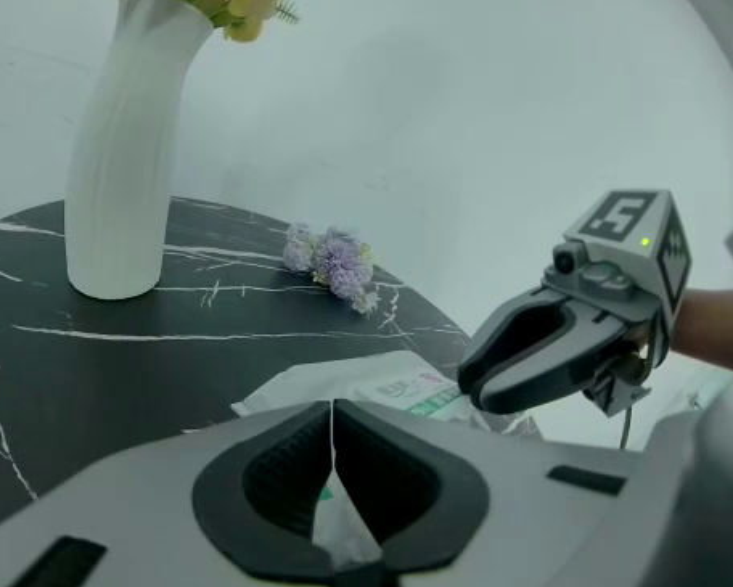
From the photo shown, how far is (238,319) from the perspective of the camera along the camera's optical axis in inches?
8.56

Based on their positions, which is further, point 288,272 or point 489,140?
point 489,140

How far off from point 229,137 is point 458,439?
2.459 feet

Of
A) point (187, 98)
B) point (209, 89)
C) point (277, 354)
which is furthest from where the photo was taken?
point (209, 89)

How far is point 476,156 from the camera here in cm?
52.4

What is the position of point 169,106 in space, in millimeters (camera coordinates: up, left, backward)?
(143, 143, -118)

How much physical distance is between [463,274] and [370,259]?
1.131 ft

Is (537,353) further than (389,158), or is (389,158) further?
(389,158)

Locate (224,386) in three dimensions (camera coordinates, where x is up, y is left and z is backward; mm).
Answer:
(-70, 102, -152)

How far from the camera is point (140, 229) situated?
144 millimetres

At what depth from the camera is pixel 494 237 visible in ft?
1.918

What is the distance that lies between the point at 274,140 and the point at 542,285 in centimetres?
65.2

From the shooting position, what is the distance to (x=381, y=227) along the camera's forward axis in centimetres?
59.8

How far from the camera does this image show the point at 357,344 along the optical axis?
0.938ft

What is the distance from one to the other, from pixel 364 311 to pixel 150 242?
0.277 meters

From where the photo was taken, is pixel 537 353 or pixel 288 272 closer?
pixel 537 353

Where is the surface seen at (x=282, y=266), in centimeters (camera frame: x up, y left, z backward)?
(4.4, 13.3, -36.5)

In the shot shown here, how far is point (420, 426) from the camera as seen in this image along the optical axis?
0.088 metres

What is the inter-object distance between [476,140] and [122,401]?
73.1 centimetres

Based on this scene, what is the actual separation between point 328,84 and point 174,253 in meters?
0.551

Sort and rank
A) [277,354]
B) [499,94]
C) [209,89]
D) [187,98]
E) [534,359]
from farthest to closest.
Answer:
[499,94]
[209,89]
[187,98]
[277,354]
[534,359]

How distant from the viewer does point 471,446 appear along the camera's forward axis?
0.237 feet

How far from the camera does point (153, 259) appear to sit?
0.562 ft
